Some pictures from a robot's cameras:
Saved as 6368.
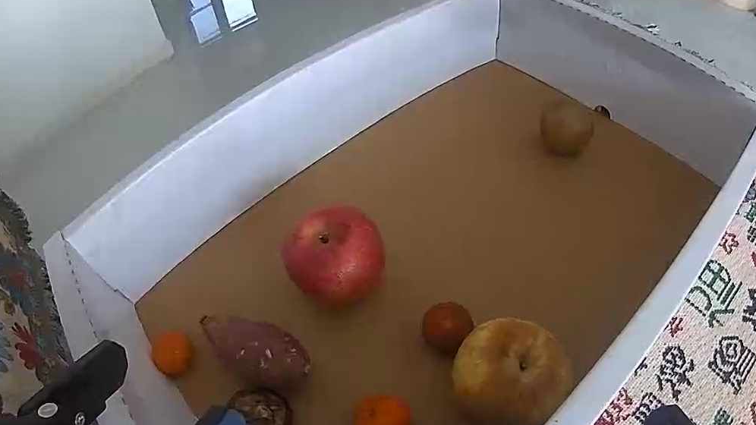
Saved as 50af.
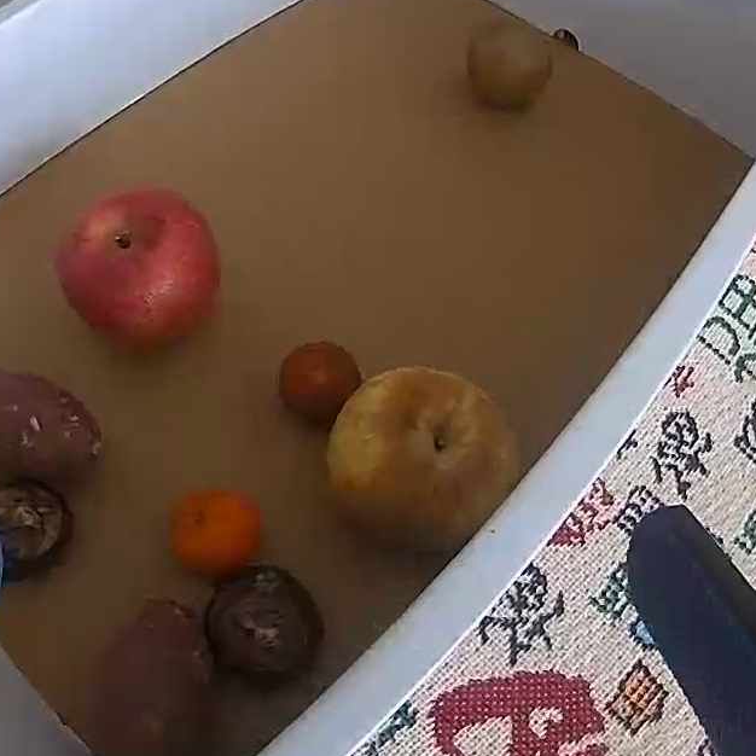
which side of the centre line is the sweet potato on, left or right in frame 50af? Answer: left
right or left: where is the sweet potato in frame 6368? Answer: left
